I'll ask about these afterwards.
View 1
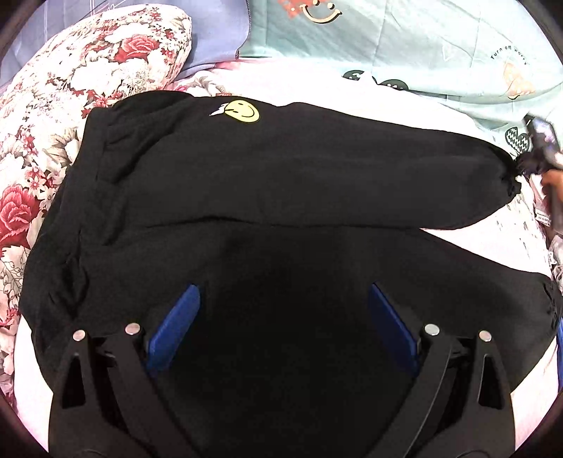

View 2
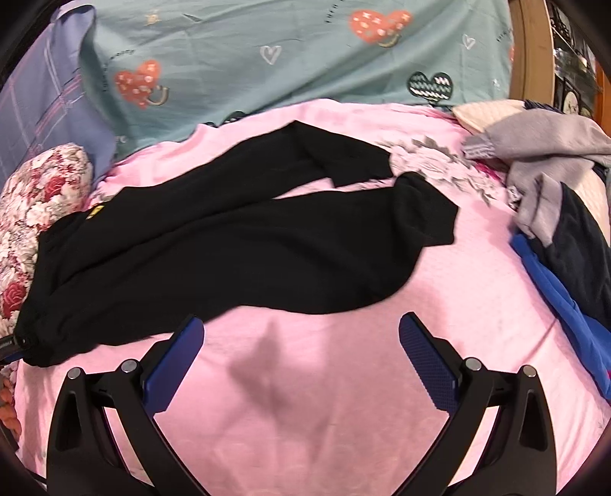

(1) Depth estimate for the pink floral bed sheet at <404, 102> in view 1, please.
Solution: 322 mm
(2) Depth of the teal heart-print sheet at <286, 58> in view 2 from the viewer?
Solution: 392 mm
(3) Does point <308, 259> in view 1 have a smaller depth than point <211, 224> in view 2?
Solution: yep
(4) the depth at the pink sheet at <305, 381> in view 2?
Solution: 157 mm
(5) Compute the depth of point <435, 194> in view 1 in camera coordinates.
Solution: 188 mm
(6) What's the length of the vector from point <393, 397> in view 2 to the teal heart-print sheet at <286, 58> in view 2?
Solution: 598 mm
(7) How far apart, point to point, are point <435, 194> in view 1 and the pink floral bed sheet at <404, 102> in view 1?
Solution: 255 mm
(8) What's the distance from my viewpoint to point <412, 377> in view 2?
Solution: 148 mm
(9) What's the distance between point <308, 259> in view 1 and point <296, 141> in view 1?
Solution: 108 mm
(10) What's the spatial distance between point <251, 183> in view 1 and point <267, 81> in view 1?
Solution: 225 mm
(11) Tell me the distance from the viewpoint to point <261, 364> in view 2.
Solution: 169 mm
